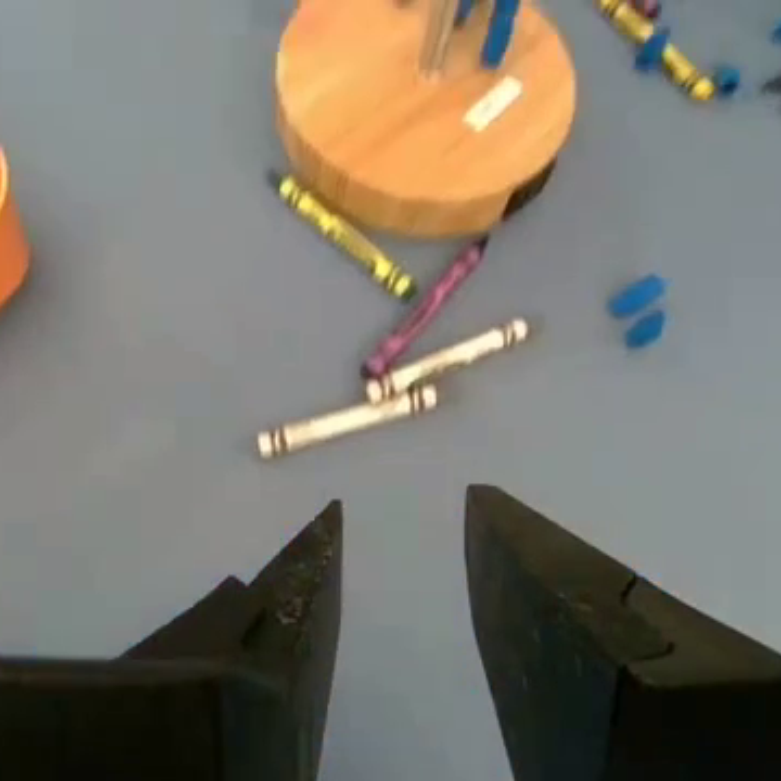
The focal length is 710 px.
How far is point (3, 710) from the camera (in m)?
0.036
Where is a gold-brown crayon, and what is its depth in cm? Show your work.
Pixel: (287, 437)
Opposite edges: (259, 447), (437, 393)
Apparent size = √((437 − 259)² + (447 − 393)²) = 186 px
Real size ≈ 7.9 cm
Distance from the camera = focal length × real size / apparent size = 710 × 7.9 / 186 = 30.2 cm
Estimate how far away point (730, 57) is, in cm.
38.1
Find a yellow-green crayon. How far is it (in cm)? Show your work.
Pixel: (330, 226)
Opposite edges: (270, 172), (413, 295)
Apparent size = √((413 − 270)² + (295 − 172)²) = 189 px
Real size ≈ 9.1 cm
Distance from the camera = focal length × real size / apparent size = 710 × 9.1 / 189 = 34.2 cm
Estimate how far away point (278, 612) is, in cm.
6.5
